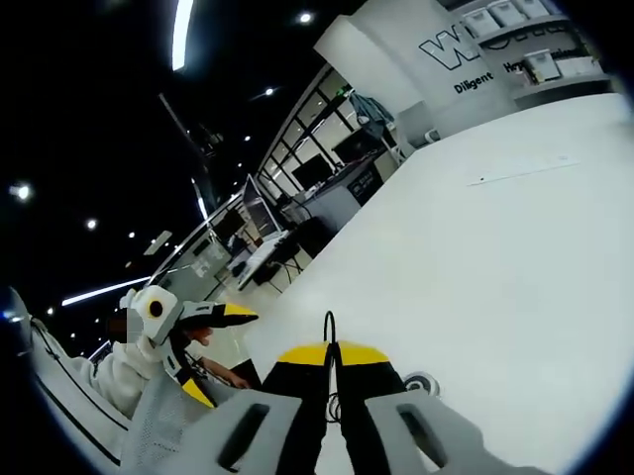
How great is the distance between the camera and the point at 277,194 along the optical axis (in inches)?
211.32

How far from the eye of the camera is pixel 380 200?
728 mm

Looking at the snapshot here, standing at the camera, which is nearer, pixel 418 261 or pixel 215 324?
pixel 215 324

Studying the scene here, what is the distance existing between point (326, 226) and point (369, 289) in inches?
91.84

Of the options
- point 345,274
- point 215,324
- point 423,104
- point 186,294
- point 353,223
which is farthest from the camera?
point 186,294

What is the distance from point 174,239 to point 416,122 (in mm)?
5736

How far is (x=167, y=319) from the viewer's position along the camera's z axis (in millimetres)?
215

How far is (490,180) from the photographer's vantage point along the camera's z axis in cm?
33.7

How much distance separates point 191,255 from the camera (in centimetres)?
473.0

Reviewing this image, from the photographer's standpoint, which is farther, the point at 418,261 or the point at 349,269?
the point at 349,269

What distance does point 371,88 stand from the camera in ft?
6.33

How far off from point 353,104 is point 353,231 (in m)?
2.17

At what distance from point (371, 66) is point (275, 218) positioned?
2.27m

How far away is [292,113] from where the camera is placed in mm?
3544

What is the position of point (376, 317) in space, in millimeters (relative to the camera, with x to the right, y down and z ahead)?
(75, 110, 294)

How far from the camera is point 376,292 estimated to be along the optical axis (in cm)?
34.2

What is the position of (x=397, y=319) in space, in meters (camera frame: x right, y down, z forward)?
(0.097, 0.103, 0.263)
